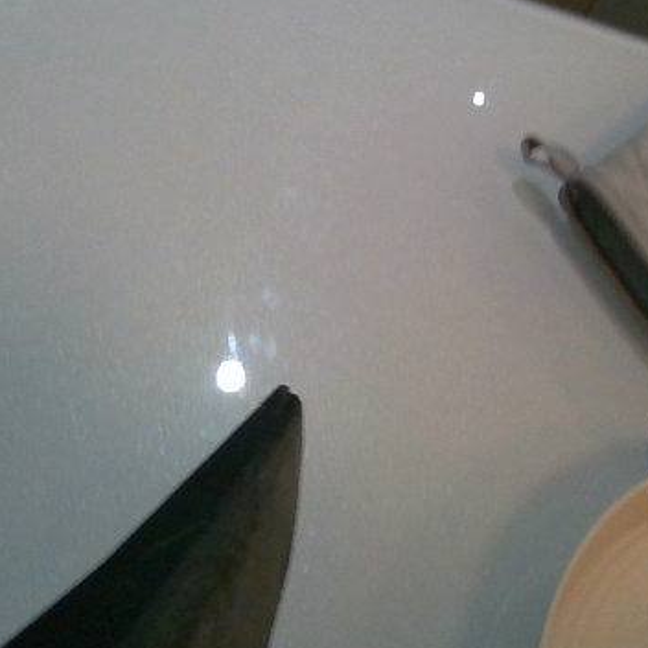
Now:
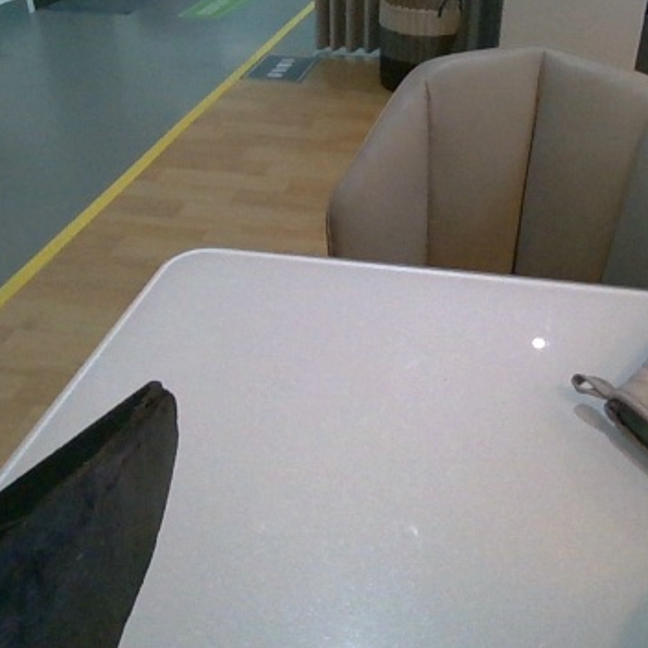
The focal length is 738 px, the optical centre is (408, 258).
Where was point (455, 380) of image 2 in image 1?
[355, 109]
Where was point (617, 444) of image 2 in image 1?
[563, 246]
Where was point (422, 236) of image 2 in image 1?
out of view
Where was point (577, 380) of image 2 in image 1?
[529, 144]
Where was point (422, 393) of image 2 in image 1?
[301, 118]
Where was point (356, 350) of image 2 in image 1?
[219, 38]
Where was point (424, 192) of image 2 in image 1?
out of view
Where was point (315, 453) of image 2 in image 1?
[113, 179]
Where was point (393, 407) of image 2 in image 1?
[251, 132]
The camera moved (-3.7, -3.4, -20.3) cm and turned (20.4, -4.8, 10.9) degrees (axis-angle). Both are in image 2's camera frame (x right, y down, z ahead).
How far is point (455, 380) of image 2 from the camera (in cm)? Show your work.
Match in image 1: (355, 109)
Lens distortion: small
Without the rotation = (355, 109) rotated by (-20.4, 4.8, -10.9) degrees = (415, 380)
Parallax in x = 415 - 455 = -40 px
Pixels from centre = 415 - 408 = 7 px
Depth = (focal length * move right - pixels from centre * move ahead) / parallax = (738 * (-3.7) - 7 * (-20.3)) / (-40) = (-2730.6 - (-142.1)) / (-40) = -2588.5 / (-40) = 64.7 cm
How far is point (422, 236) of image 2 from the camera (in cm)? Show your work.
Match in image 1: out of view, so can't triangulate
Depth ≈ 93.3 cm
